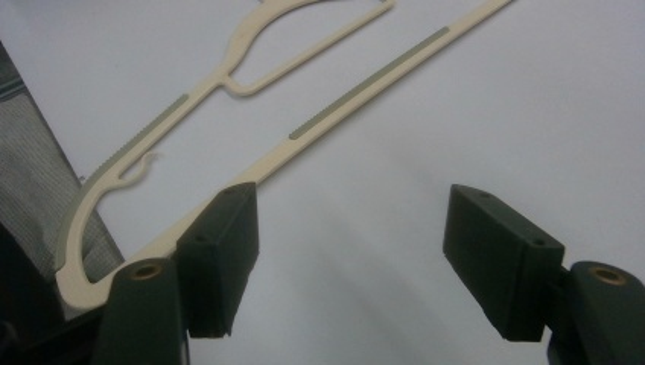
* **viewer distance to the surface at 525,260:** 68 millimetres.
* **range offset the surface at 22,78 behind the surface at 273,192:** 48 millimetres.
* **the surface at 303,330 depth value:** 151 millimetres.
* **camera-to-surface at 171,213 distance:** 178 millimetres.
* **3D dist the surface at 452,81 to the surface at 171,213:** 196 millimetres.
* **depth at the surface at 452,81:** 224 millimetres.
